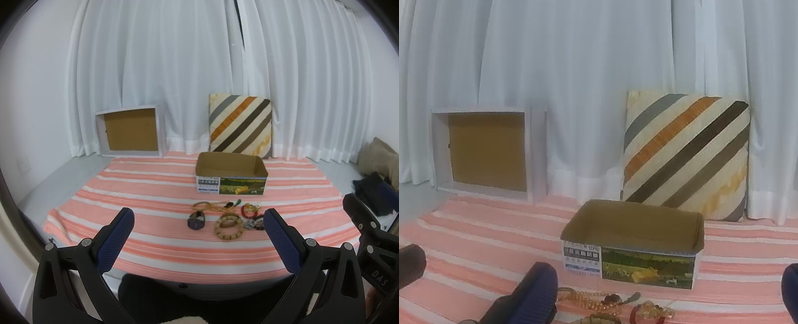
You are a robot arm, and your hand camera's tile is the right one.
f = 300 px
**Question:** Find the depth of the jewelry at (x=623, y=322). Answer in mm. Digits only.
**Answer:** 465

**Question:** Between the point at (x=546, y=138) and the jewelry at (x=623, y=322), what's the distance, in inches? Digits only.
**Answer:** 27.3

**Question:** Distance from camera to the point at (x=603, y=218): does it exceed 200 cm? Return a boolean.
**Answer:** false

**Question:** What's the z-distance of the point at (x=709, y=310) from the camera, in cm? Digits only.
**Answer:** 47.4

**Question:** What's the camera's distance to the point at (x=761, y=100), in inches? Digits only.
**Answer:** 31.4

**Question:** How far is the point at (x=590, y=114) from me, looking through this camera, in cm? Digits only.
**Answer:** 93.8

